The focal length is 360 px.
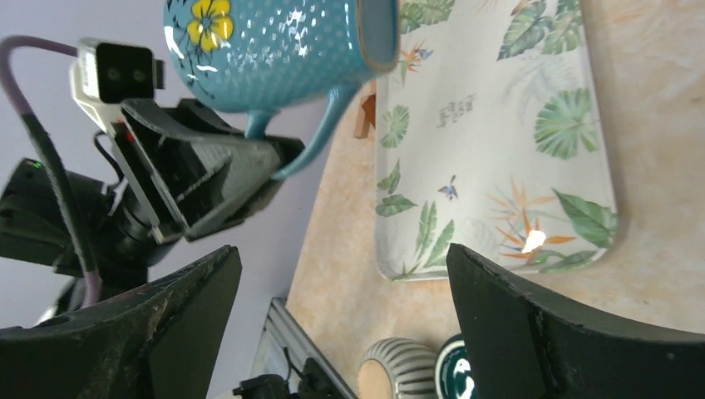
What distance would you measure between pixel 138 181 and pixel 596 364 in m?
0.25

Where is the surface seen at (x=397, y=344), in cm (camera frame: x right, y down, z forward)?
(5.0, 16.0, 40.1)

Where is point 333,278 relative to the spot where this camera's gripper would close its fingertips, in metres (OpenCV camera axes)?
(-0.029, 0.114, 0.481)

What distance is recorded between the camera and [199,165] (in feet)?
0.72

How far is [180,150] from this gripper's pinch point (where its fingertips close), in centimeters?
14.0

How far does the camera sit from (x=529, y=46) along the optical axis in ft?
1.30

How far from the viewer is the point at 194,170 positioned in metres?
0.22

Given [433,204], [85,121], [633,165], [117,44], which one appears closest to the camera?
[117,44]

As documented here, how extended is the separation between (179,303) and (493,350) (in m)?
0.09

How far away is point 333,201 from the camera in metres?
0.68

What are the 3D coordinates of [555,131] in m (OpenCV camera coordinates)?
(0.201, -0.069, 0.353)

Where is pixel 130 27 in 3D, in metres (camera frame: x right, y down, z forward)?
(-0.354, -0.279, 0.568)

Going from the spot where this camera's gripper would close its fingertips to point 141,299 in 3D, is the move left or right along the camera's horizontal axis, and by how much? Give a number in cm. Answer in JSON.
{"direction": "left", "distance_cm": 4.8}

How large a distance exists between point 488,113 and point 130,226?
0.38 meters

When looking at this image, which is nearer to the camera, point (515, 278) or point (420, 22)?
point (515, 278)

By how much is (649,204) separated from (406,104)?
13.56 inches

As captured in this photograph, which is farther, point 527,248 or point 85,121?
point 85,121

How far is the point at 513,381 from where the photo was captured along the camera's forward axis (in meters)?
0.09

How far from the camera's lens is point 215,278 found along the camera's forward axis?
12.2cm

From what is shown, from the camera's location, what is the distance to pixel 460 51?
479 mm

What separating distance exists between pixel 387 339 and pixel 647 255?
0.860ft

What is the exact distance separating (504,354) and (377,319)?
0.44 metres

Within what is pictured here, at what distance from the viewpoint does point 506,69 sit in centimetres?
41.3

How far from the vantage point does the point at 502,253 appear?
1.234 feet

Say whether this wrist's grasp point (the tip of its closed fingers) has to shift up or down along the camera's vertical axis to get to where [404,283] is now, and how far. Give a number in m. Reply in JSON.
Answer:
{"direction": "down", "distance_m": 0.091}

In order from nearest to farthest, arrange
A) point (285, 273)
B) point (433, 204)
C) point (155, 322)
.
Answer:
point (155, 322) → point (433, 204) → point (285, 273)

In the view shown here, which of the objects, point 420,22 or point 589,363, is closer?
point 589,363
